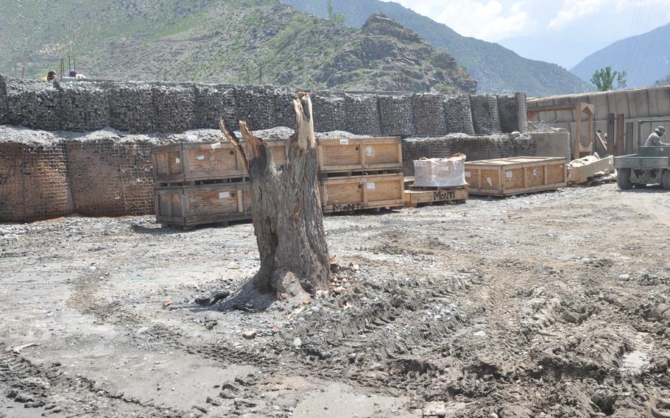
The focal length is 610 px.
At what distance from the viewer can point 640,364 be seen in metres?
4.77

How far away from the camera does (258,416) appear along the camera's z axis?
403cm

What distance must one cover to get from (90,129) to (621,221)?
11.7 meters

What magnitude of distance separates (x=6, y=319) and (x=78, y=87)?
369 inches

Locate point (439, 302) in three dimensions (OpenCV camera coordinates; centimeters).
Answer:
(110, 98, 645)

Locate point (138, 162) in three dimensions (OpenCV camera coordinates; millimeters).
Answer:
(-4584, -1088, 14266)

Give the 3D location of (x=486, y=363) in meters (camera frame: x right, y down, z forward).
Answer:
(1.17, 1.19, 4.73)

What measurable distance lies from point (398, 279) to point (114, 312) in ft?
10.1

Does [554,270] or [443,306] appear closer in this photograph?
[443,306]

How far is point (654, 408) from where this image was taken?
400 centimetres

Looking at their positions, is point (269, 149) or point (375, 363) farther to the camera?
point (269, 149)

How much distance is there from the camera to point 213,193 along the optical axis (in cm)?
1237

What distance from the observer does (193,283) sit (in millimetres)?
7465

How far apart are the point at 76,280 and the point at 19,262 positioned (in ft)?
6.29

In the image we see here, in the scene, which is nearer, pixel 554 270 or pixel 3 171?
pixel 554 270

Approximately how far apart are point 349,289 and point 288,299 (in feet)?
2.21

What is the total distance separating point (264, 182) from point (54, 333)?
2510 mm

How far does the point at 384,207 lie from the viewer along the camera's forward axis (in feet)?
47.8

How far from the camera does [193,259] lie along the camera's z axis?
9133 millimetres

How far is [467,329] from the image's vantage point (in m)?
5.79

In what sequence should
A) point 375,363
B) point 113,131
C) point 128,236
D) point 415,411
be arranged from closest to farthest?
1. point 415,411
2. point 375,363
3. point 128,236
4. point 113,131

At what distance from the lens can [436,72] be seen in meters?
71.2

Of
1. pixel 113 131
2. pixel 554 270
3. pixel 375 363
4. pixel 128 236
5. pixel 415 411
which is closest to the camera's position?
pixel 415 411
